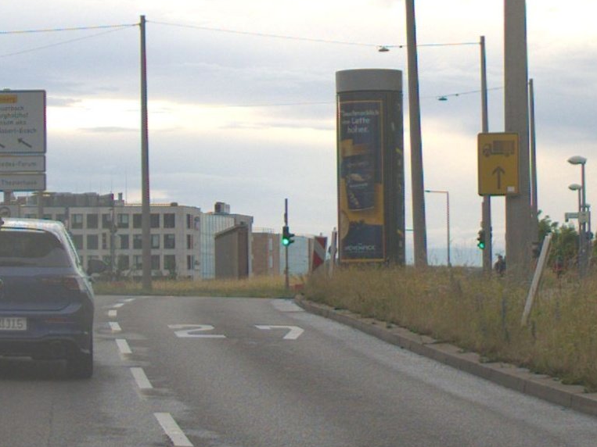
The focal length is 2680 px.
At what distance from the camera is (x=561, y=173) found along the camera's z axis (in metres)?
38.7

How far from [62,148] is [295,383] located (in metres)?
53.1

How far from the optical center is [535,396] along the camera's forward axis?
70.3 ft

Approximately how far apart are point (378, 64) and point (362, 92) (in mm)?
703

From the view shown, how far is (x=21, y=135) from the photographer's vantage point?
75.3 m

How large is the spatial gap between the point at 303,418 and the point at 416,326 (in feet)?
44.0

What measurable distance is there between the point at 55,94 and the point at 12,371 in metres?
52.4

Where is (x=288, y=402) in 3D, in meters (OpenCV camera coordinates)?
(-0.08, 1.34, 20.28)

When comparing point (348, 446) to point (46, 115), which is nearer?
point (348, 446)

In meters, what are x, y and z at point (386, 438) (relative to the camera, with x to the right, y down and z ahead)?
(0.56, 1.37, 17.25)

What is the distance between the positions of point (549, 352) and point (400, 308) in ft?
36.9

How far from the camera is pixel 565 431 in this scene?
1807 cm

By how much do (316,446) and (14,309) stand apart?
7.04 m

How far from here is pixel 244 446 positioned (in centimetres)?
1635

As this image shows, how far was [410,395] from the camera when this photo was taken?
70.0ft

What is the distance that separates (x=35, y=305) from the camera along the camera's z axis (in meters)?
22.9

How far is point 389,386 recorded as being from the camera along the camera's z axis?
73.6ft

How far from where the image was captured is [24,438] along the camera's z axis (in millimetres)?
16675

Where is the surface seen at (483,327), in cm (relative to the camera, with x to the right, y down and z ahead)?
(203, 113, 2959)
